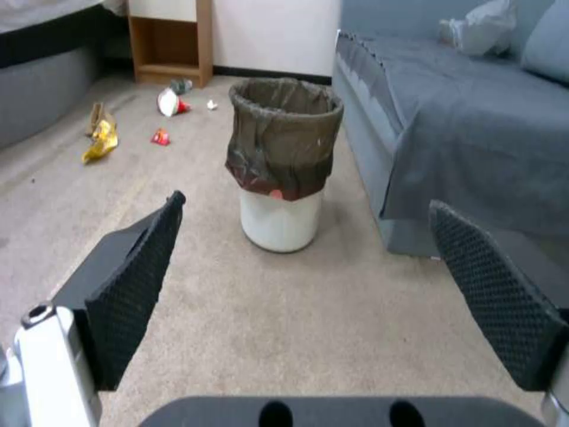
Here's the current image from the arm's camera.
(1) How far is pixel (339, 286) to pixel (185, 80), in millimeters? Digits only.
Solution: 1352
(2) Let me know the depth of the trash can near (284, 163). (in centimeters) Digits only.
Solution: 56.8
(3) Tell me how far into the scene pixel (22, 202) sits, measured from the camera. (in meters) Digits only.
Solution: 0.725
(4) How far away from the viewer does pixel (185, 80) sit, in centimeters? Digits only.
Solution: 156.9
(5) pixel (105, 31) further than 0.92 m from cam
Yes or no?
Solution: yes
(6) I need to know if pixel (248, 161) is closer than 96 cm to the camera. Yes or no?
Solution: yes
